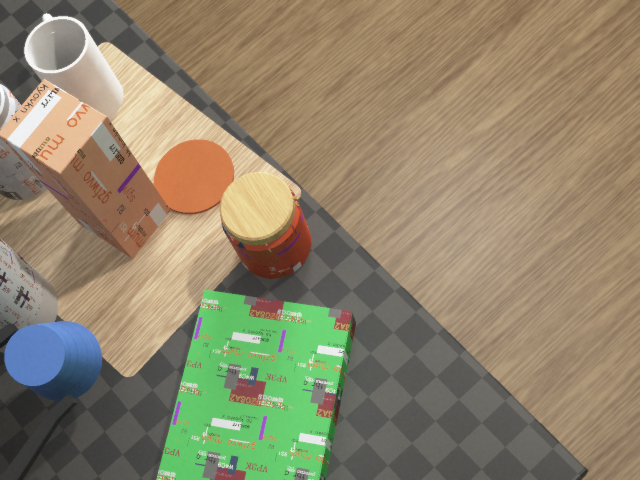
The depth at the jar located at (265,225) is 36 inches.
The distance between the camera and the mug located at (83,74) comes out to 40 inches.
From the lens, the surface at (233,465) is about 35 inches away.
